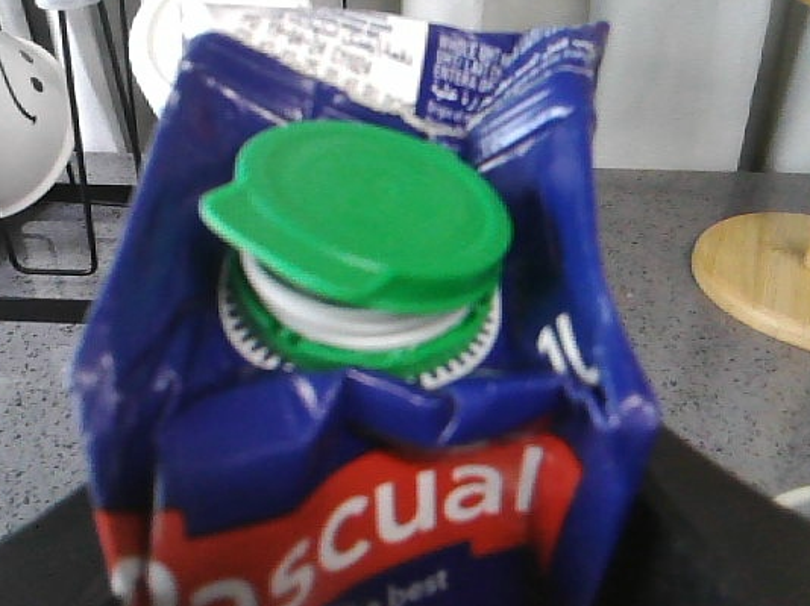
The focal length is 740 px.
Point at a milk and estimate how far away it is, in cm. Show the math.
Position in the image: (369, 391)
Endpoints: (93, 312), (616, 312)
Size in the image = 616 - 93 = 523 px
Real size ≈ 4.7 cm
Distance = focal length · real size / size in the image = 740 · 4.7 / 523 = 6.7 cm
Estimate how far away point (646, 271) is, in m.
0.42
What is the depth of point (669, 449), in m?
0.08
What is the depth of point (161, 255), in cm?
7.3
